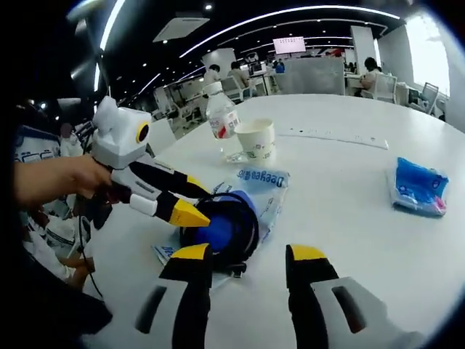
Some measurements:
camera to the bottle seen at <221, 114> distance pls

28.5 cm

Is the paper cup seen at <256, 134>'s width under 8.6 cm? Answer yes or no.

Yes

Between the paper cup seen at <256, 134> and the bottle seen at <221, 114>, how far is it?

8.5 cm

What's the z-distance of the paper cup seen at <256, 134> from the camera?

26.1 cm

